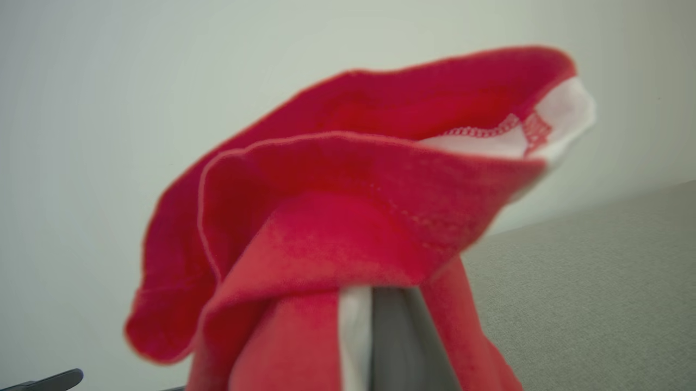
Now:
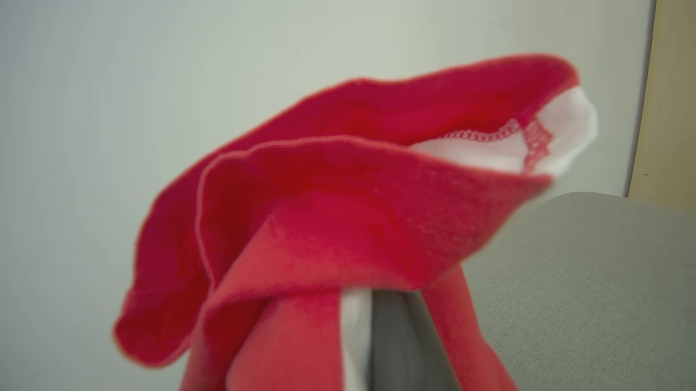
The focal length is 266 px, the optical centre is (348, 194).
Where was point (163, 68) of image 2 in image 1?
[314, 72]
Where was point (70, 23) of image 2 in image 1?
[256, 40]
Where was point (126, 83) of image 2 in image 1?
[289, 84]
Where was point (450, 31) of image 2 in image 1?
[553, 23]
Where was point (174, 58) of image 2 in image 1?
[322, 63]
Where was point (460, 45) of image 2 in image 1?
[564, 35]
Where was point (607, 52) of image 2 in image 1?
out of view
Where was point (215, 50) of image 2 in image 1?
[351, 55]
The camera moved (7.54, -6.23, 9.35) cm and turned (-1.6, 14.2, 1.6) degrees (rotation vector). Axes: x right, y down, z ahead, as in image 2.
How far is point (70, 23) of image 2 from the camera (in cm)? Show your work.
Match in image 1: (256, 40)
Lens distortion: too large to triangulate
Depth: about 31.4 cm
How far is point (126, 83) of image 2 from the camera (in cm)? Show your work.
Match in image 1: (289, 84)
Lens distortion: too large to triangulate
Depth: about 36.3 cm
